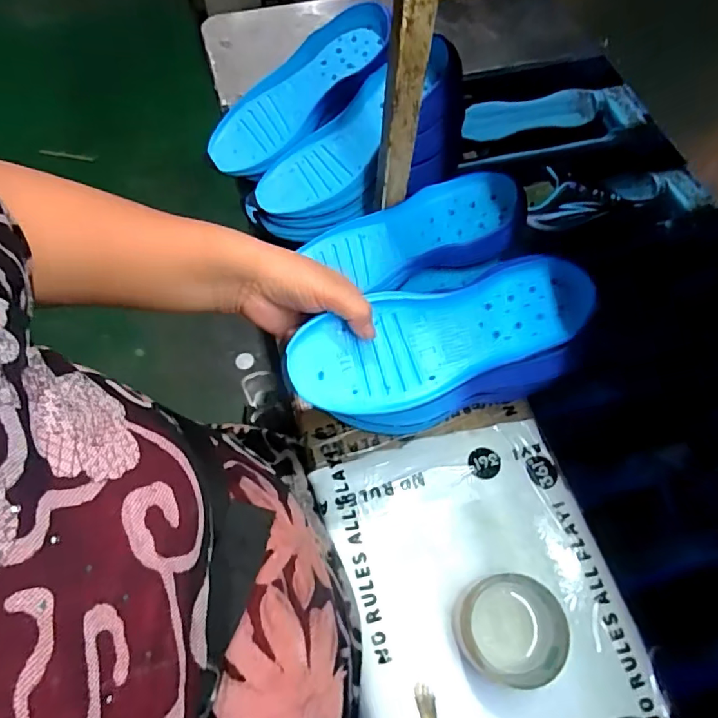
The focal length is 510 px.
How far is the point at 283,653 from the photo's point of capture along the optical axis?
0.299 m

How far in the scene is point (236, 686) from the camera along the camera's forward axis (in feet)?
0.894

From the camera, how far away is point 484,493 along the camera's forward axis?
50.1cm

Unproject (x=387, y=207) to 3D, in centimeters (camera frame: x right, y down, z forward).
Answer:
(3.0, -15.7, 52.3)

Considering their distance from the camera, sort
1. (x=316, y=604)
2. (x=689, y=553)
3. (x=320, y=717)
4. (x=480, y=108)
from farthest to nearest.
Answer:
1. (x=480, y=108)
2. (x=689, y=553)
3. (x=316, y=604)
4. (x=320, y=717)

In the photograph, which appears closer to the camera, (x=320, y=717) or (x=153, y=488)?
(x=153, y=488)

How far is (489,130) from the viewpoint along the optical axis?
2.783 ft

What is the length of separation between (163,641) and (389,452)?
330 millimetres

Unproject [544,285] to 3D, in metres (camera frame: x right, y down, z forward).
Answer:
(0.157, -0.063, 0.429)

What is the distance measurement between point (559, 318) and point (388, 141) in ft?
0.708

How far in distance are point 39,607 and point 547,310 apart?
15.57 inches

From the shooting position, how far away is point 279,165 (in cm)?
58.7

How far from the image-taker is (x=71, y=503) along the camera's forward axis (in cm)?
19.5

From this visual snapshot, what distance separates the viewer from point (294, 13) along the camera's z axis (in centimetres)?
83.6

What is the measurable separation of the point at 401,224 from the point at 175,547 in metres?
0.391

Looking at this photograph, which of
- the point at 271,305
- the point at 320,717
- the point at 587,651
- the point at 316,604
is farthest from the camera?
the point at 587,651

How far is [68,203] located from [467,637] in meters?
0.447

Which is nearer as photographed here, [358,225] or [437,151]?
[358,225]

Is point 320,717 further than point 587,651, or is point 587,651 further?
point 587,651

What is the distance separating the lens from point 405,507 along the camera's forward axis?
49.6 cm

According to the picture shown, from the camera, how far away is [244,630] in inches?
11.37

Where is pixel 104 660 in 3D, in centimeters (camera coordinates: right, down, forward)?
(-9.4, 11.2, 18.7)
